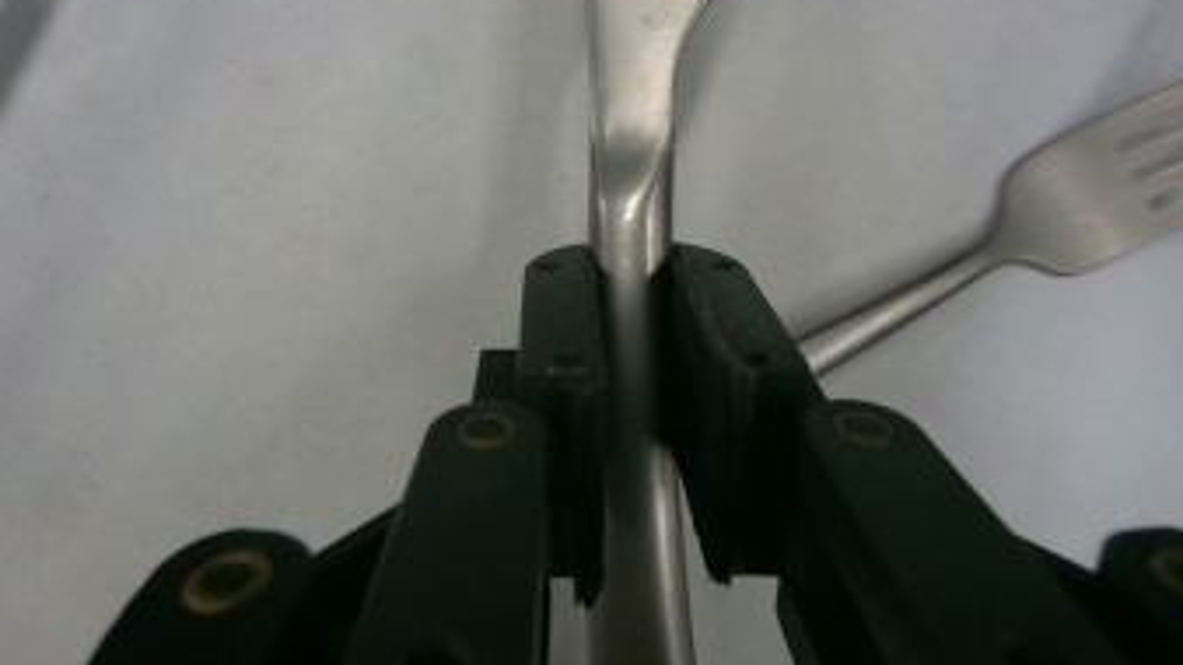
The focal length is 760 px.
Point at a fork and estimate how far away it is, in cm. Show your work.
Pixel: (1132, 176)
Opposite edges: (1034, 150), (1087, 268)
Span in pixels = sqrt((1087 - 1034)^2 + (268 - 150)^2) = 129 px
Physical span ≈ 2.3 cm
Distance = focal length * physical span / span in pixels = 760 * 2.3 / 129 = 13.6 cm
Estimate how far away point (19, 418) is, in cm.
11.1
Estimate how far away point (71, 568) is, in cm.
11.0
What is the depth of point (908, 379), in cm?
12.8
